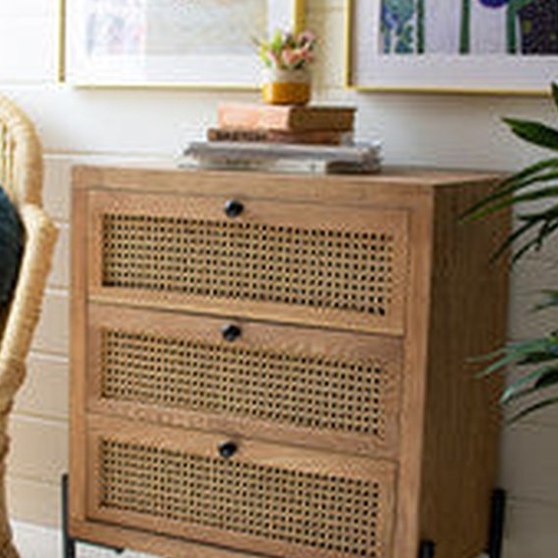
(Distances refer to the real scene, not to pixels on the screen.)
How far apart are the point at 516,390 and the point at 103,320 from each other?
75 centimetres

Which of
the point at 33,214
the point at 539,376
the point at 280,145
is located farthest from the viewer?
the point at 33,214

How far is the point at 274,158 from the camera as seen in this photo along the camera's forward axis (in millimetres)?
2186

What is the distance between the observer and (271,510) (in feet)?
7.12

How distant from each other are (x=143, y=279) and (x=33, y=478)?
888mm

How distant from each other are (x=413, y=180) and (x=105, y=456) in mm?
729

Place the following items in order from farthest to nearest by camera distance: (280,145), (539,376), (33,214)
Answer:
(33,214), (280,145), (539,376)

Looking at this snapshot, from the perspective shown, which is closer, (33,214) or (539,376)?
(539,376)

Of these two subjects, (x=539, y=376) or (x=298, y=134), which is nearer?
(x=539, y=376)

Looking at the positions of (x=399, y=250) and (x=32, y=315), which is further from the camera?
(x=32, y=315)

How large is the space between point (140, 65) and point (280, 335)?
0.85 m

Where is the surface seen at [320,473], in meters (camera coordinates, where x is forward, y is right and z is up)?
(2.11, 0.07, -0.30)

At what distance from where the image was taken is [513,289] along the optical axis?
241 cm

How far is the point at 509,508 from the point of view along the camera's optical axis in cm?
244

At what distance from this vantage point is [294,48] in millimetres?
2324

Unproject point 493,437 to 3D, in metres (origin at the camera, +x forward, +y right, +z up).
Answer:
(2.38, 0.37, -0.28)

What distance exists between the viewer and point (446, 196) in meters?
2.03

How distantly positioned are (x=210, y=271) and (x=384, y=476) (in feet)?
1.40

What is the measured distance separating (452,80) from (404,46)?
0.11 meters

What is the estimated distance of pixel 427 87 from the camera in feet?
7.90

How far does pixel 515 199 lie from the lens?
5.63 feet

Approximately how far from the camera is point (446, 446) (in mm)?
2134

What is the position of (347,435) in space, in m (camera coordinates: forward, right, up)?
(2.09, 0.11, -0.24)
